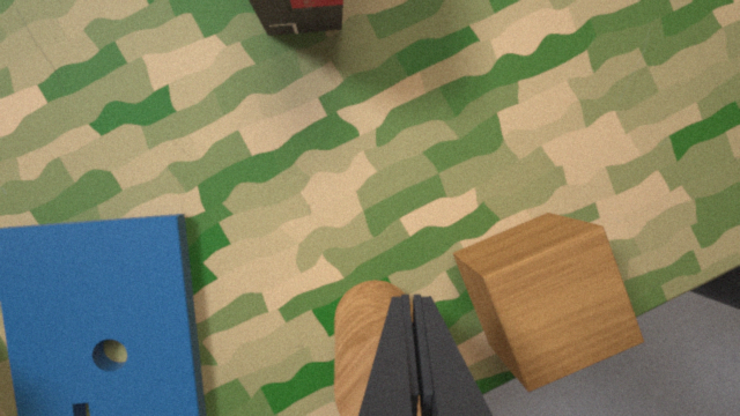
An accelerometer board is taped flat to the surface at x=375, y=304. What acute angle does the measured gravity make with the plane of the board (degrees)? 0
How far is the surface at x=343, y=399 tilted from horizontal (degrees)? 0
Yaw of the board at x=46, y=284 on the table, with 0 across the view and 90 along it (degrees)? 86
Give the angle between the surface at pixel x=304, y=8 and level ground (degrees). 90
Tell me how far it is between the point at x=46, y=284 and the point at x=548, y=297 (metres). 0.199
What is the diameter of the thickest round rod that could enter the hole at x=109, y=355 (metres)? 0.014
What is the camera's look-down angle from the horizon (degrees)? 83
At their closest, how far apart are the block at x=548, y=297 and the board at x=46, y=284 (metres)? 0.116
